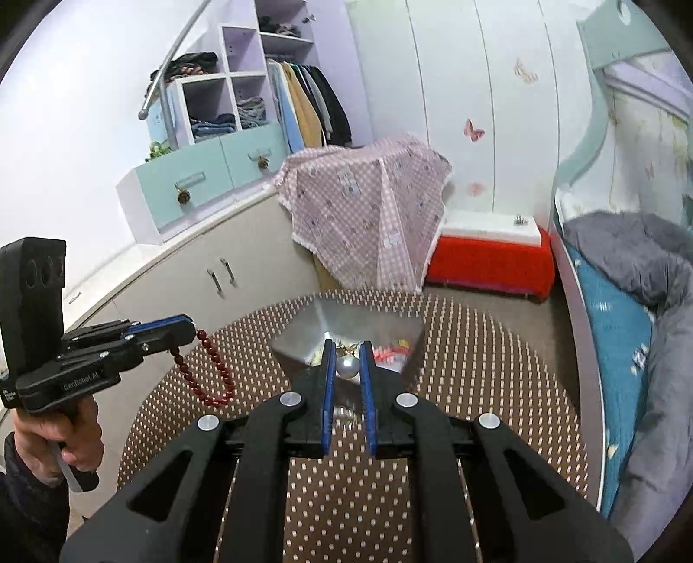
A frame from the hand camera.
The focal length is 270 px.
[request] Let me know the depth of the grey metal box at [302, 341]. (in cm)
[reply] Approximately 27.5 centimeters.
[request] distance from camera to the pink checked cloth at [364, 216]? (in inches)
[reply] Approximately 39.6 inches.
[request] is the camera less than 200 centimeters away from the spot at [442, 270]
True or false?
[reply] true
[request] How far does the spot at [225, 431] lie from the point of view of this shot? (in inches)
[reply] 2.6 inches, roughly.
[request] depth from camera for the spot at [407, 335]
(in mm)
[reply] I'd estimate 288 millimeters.
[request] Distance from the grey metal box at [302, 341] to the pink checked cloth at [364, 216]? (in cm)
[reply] Approximately 80.6 centimeters.
